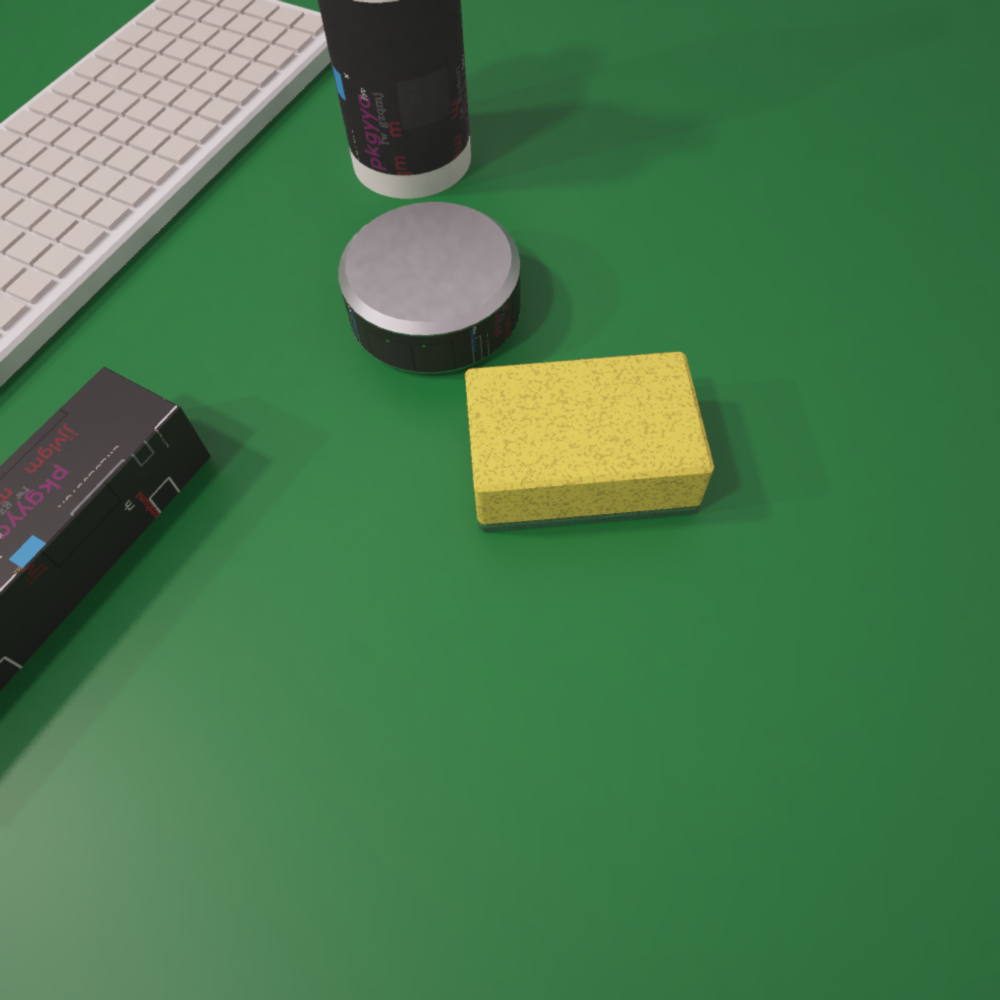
Tell me: pixel [229, 107] or the can @ [431, 287], which is nearer the camera?
the can @ [431, 287]
Figure out the depth difference between pixel [970, 43] and the closer pixel [497, 272]
0.135 m
Distance from the sponge @ [586, 441] to the can @ [431, 287]?
0.108 m
i need the depth for the sponge @ [586, 441]
0.322 m
does pixel [174, 457] exceed 0.19 m in distance from the camera
(yes/no)
yes
How far off is pixel [183, 52] from whoever took this picture?
0.494 m
